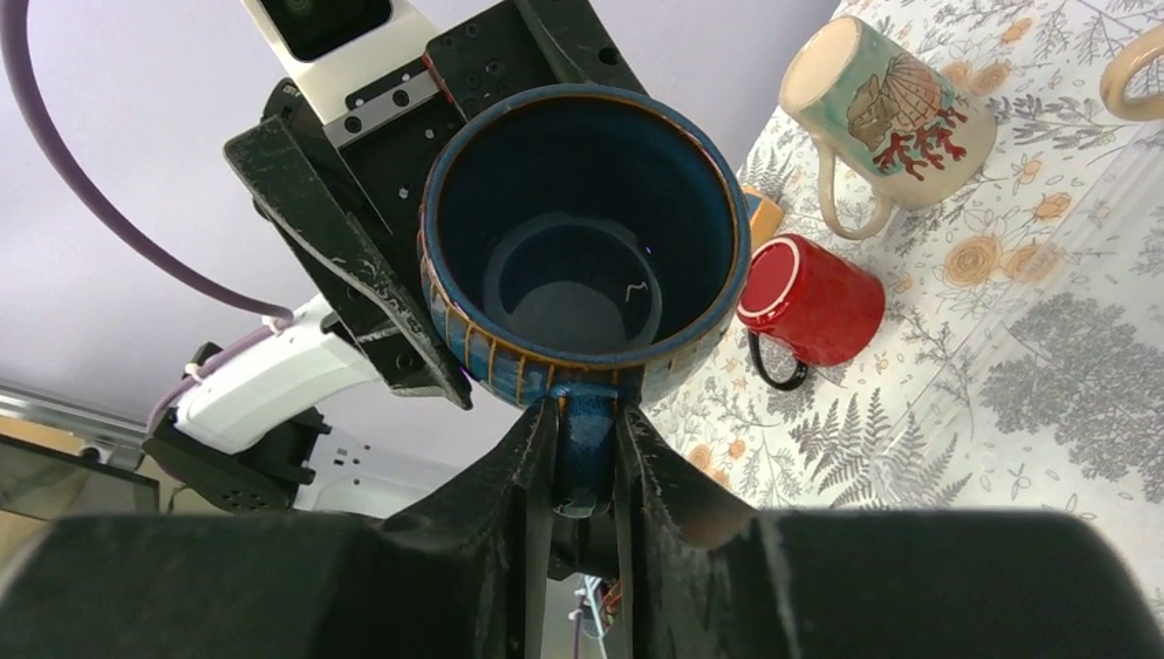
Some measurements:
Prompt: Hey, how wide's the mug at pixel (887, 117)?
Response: About 15.4 centimetres.

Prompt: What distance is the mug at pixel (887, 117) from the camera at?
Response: It's roughly 41.3 centimetres from the lens.

